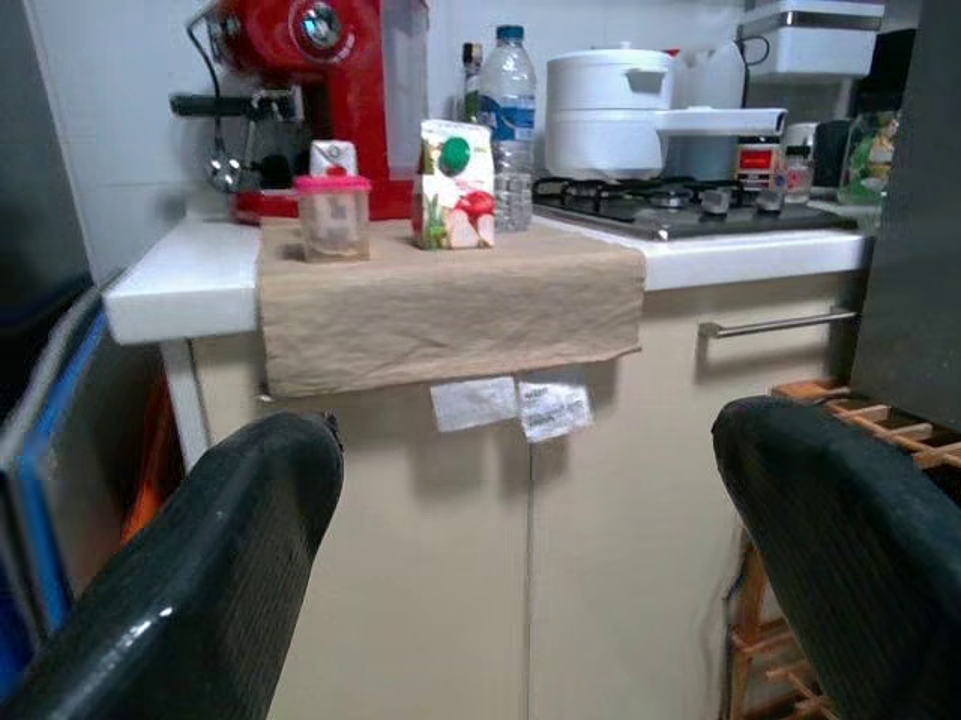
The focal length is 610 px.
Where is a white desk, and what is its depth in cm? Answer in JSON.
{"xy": [165, 293], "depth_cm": 41.6}
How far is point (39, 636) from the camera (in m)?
0.38
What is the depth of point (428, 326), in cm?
47.2
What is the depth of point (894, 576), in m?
0.06
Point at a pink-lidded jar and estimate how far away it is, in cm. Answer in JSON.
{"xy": [332, 218], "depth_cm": 48.1}
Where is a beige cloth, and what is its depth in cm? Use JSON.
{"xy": [452, 300], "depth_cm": 47.5}
